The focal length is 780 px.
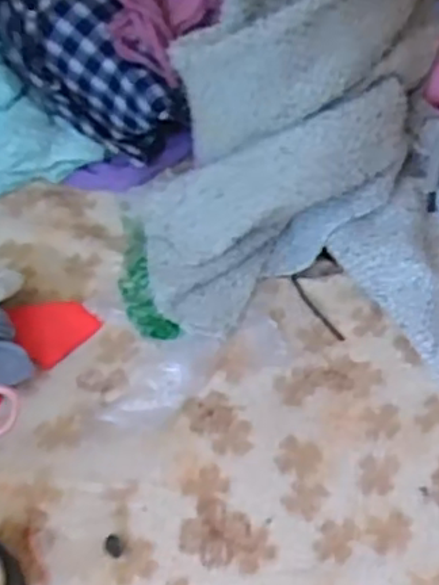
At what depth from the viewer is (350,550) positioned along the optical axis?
500mm

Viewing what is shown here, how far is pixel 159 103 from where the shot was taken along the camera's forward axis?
621 millimetres

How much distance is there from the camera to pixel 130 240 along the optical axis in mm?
652

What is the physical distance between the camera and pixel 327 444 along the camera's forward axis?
54.8 cm

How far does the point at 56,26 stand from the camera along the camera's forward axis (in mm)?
645

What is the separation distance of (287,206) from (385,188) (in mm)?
83

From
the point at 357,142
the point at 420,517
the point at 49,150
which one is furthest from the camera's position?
the point at 49,150

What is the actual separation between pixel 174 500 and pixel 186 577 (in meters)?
0.055

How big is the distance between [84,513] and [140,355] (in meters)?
0.129

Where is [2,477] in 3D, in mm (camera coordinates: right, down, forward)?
(-149, 127, 524)

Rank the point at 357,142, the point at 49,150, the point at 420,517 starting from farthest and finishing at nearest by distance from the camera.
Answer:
the point at 49,150 → the point at 357,142 → the point at 420,517

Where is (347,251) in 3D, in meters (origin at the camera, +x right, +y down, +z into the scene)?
(0.097, -0.030, 0.604)

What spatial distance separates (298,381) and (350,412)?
0.147ft

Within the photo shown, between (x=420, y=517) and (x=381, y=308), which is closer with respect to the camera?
(x=420, y=517)

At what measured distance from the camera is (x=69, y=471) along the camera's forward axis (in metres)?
0.535

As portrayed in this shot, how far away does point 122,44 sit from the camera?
0.630 metres

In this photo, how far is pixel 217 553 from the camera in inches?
19.50

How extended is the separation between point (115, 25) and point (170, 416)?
30.0 centimetres

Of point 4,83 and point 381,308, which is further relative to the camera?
point 4,83

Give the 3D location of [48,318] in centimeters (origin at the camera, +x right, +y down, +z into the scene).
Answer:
(-13.3, 2.2, 60.8)

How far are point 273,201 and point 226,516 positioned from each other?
22.6 cm

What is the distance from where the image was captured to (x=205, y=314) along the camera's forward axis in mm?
596
